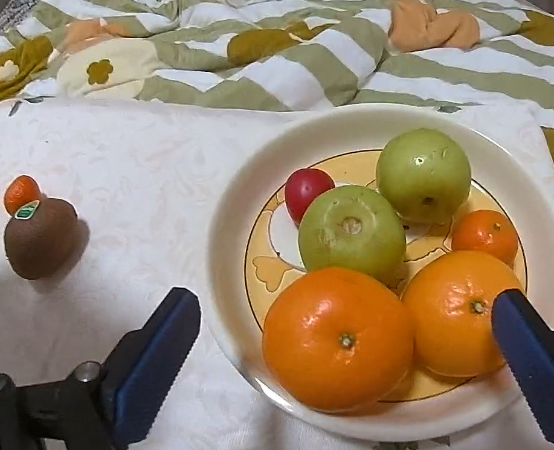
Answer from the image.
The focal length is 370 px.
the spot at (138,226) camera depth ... 245 millimeters.
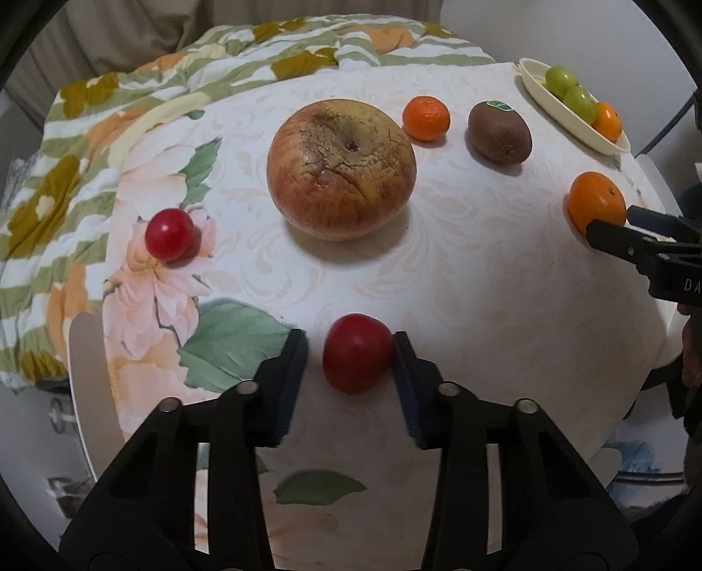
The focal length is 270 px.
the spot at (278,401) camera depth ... 75 millimeters.
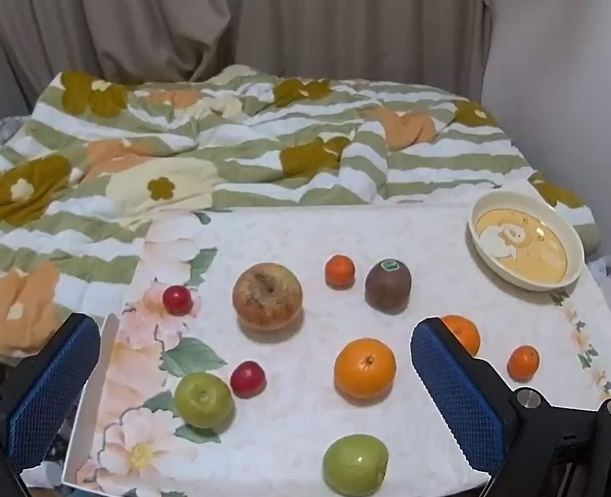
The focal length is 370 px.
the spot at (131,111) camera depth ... 975 millimeters.
